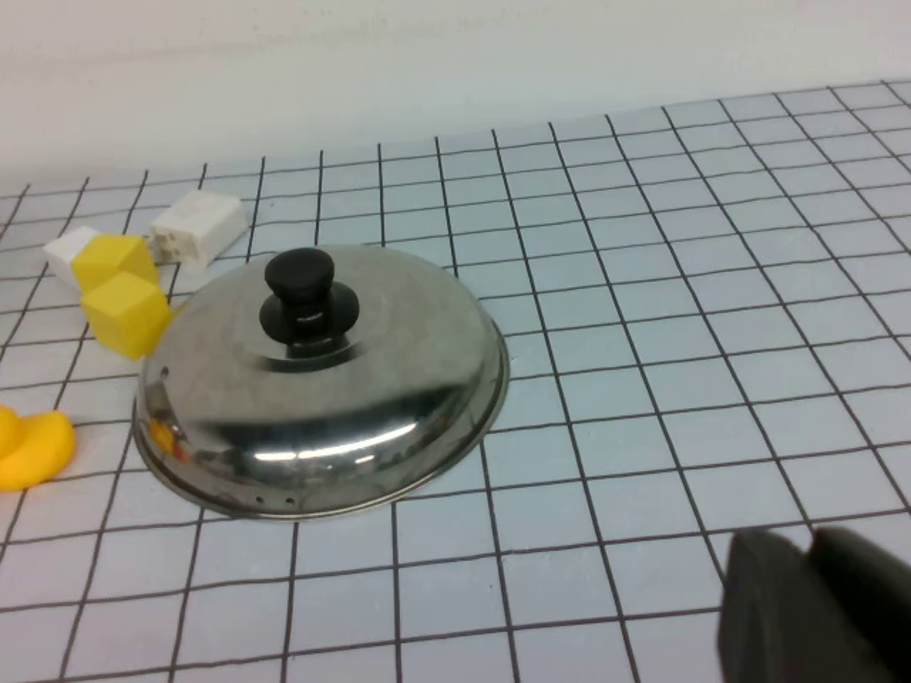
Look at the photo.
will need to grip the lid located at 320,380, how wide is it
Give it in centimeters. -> Approx. 14.1 centimeters
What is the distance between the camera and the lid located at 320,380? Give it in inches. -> Approx. 17.5 inches
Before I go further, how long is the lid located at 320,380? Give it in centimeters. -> Approx. 20.3 centimeters
